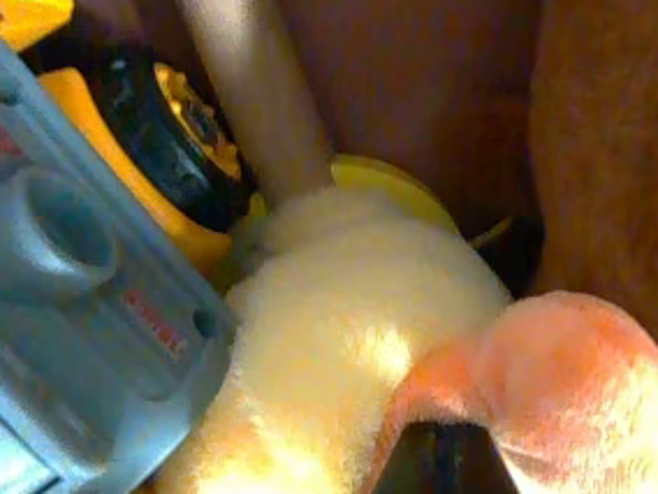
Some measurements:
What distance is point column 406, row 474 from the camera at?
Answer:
That's 7.8 centimeters.
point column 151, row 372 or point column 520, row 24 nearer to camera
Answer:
Point column 151, row 372, I think.
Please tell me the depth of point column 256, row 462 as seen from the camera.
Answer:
About 10.3 centimeters.
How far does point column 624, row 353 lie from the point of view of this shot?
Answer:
Depth: 8.0 centimeters.
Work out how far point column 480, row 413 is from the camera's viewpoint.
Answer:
8.8 centimeters from the camera.
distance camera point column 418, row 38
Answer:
That's 13.7 centimeters.
